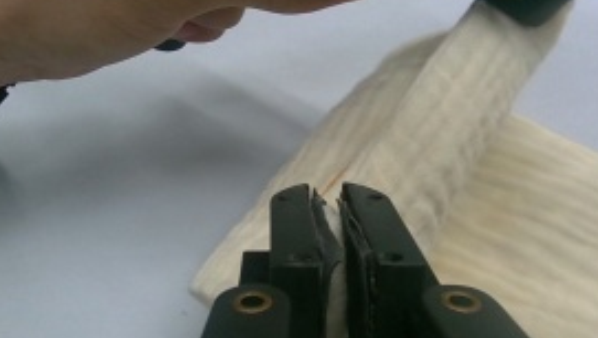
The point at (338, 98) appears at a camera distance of 25cm.
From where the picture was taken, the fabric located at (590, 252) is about 18cm away.
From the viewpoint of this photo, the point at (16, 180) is 23cm away.
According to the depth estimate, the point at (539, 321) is 16cm from the camera.
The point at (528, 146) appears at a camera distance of 21cm.
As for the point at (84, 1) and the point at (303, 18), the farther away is the point at (303, 18).
